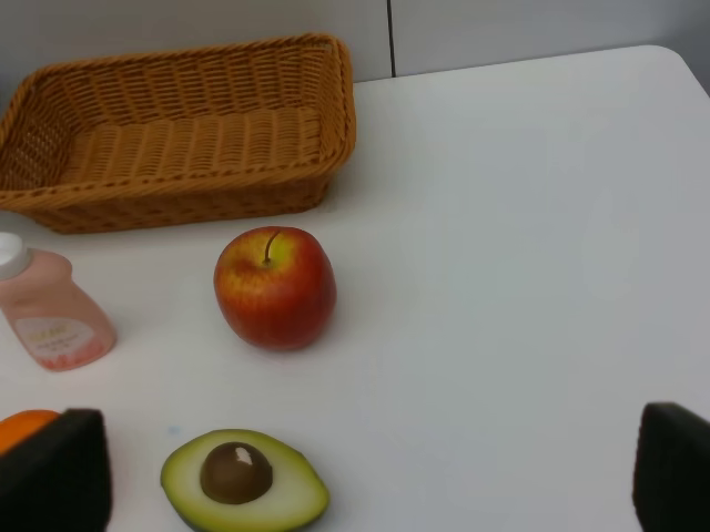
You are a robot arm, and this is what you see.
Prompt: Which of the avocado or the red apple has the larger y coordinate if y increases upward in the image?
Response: the red apple

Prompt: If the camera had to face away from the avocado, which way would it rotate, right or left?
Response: right

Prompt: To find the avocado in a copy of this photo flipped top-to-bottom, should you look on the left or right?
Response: left

